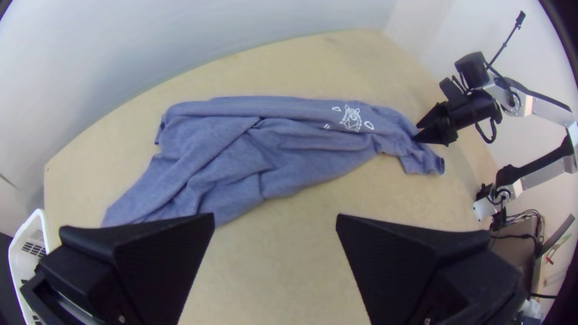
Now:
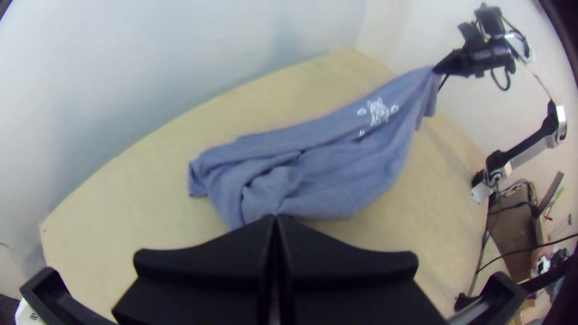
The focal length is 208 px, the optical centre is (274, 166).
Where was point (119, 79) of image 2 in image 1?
[128, 39]
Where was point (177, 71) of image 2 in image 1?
[184, 34]
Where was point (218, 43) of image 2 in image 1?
[227, 10]
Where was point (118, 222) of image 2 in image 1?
[105, 164]
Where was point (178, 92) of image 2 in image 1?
[185, 53]
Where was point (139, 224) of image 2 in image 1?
[120, 167]
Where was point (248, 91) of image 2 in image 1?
[249, 57]
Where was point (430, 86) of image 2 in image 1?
moved
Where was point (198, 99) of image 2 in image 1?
[205, 61]
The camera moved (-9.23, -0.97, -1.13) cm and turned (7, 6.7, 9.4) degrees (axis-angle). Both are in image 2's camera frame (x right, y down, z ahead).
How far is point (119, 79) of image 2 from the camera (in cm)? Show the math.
Same point in image 1: (128, 39)
Lens distortion: too large to triangulate
Depth by eye: about 33.7 cm
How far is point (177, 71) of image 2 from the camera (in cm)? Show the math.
Same point in image 1: (184, 34)
Lens distortion: too large to triangulate
Depth by eye: about 44.5 cm
